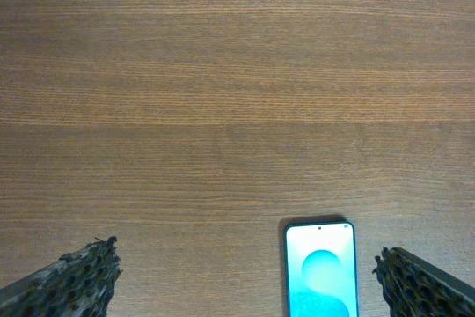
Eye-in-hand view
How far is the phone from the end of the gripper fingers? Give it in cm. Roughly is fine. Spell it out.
twenty-three centimetres

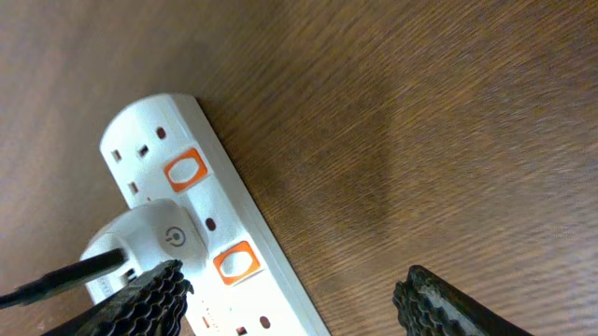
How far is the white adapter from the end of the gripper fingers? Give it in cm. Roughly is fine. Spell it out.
eight centimetres

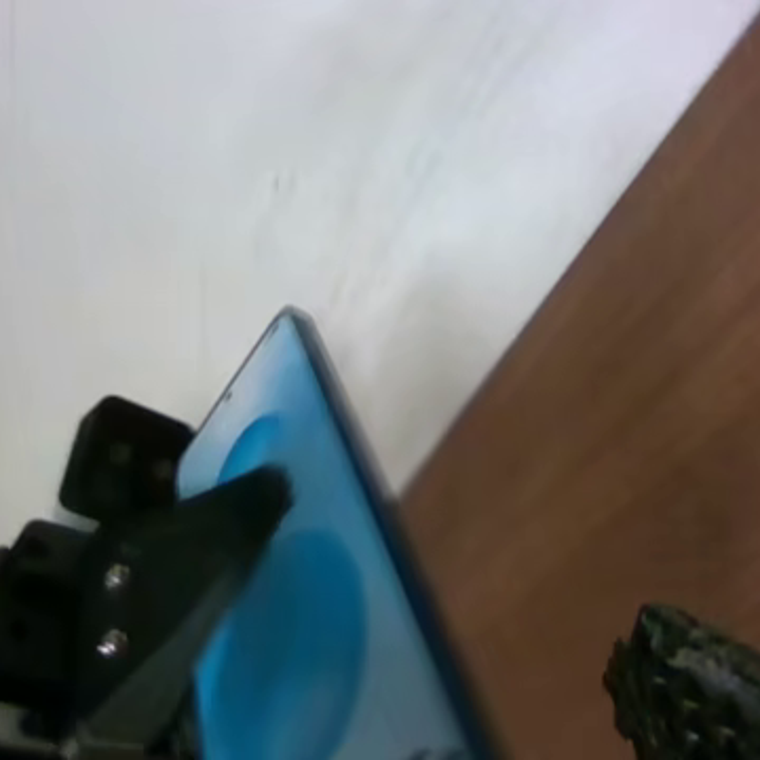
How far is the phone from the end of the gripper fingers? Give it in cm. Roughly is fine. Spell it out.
five centimetres

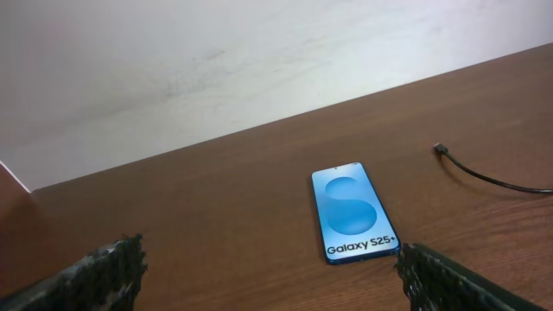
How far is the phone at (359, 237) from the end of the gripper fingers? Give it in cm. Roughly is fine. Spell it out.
twenty-two centimetres

